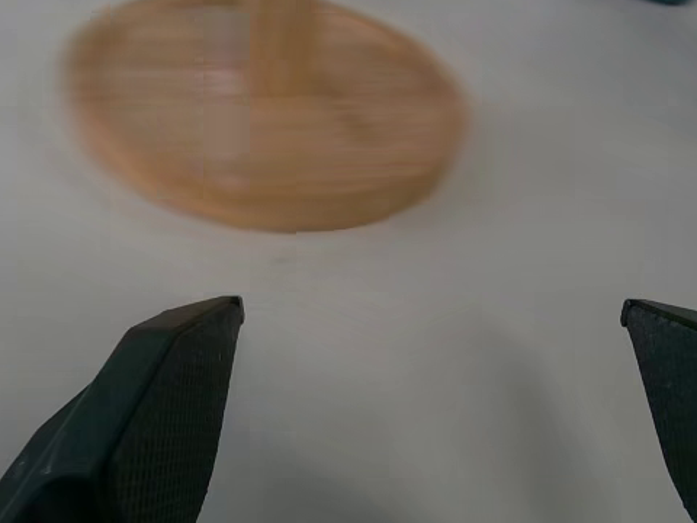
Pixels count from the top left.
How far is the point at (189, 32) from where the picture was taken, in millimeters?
approx. 204 mm
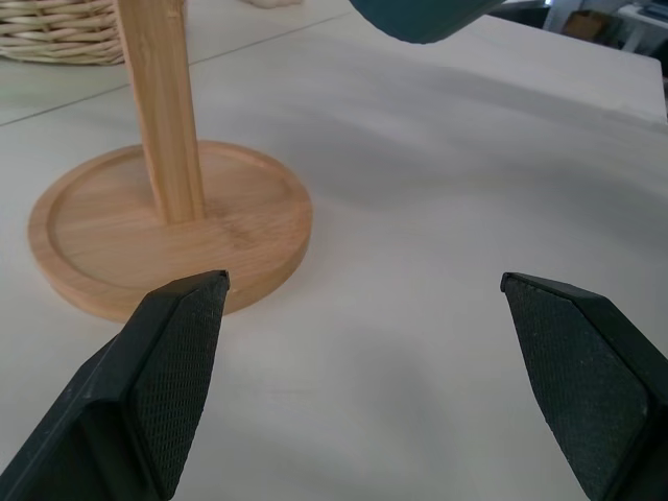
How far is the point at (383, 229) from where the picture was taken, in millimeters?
approx. 228 mm
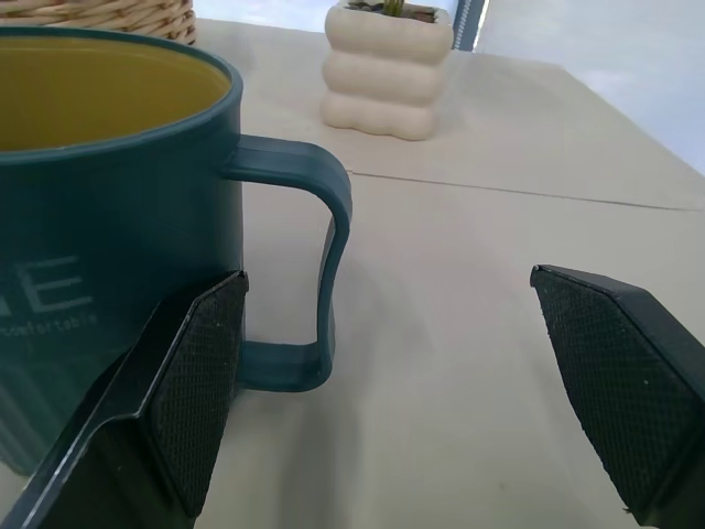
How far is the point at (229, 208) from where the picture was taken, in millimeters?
approx. 91 mm
